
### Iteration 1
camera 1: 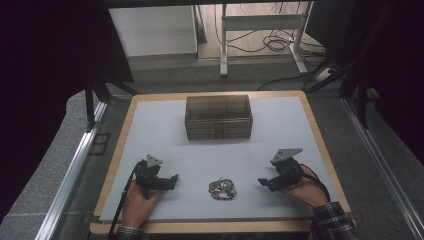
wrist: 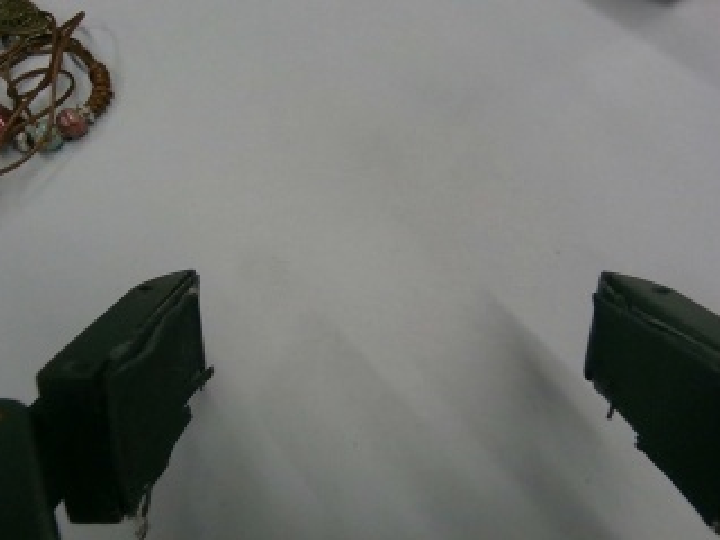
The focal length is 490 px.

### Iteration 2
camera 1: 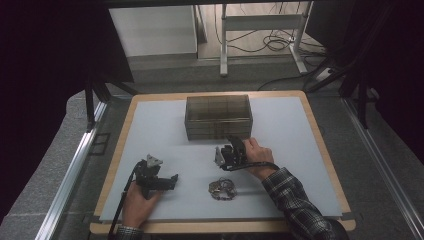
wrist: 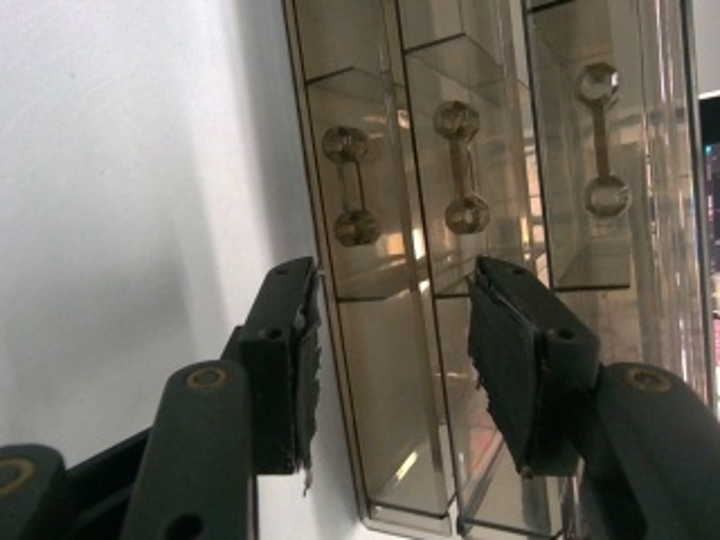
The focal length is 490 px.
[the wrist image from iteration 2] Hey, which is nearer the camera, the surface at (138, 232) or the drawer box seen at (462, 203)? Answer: The nearer one is the surface at (138, 232).
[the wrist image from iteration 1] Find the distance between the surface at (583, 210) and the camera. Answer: Looks like 13.4 cm.
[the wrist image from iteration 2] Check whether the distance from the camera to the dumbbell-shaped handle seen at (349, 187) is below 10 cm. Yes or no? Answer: no
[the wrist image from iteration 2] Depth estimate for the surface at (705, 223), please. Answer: 11.2 cm from the camera.
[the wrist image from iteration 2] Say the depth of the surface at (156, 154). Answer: Somewhere near 11.3 cm.
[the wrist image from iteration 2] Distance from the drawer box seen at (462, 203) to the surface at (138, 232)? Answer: I'd say 8.4 cm.
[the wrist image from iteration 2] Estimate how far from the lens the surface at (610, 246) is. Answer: Around 12.1 cm.
